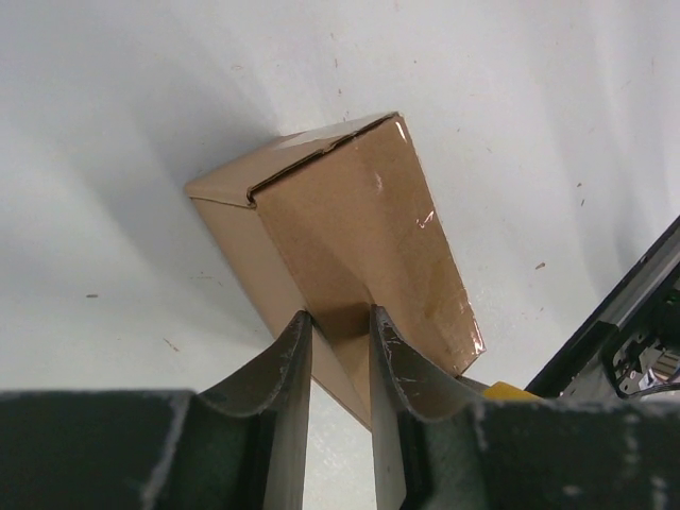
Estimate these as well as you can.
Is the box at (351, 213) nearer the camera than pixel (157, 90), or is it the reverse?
When the box at (351, 213) and pixel (157, 90) are compared by distance to the camera, the closer is the box at (351, 213).
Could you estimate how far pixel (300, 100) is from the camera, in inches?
In this image, the depth of pixel (300, 100) is roughly 8.8 inches.
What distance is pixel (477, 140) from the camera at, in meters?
The camera sees pixel (477, 140) at a depth of 0.291 meters.
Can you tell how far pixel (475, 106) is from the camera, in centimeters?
Pixel (475, 106) sits 28.4 centimeters from the camera.
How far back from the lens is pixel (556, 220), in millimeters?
Looking through the camera, pixel (556, 220) is about 350 millimeters away.
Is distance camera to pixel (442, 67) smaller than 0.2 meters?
no
